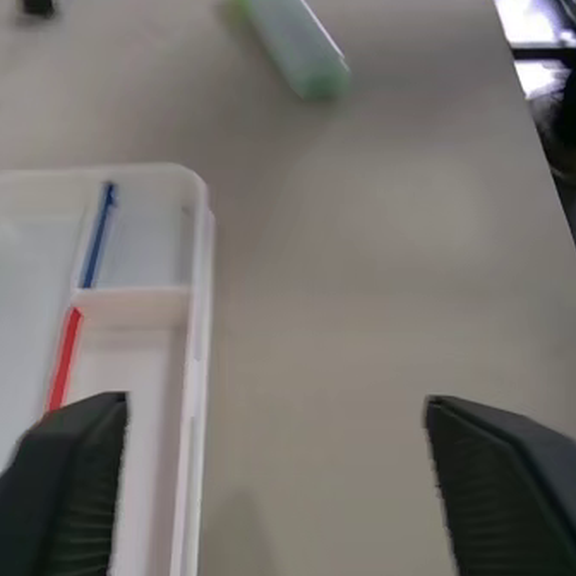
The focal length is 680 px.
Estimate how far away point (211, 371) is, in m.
0.193
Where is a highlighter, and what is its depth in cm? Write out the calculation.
Location: (288, 24)
Edges: (260, 40), (307, 6)
Span in the image = √((307 - 260)² + (40 - 6)²) = 58 px
Physical span ≈ 2.5 cm
Distance = focal length × physical span / span in the image = 680 × 2.5 / 58 = 29.3 cm
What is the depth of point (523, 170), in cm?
24.9
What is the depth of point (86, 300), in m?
0.203
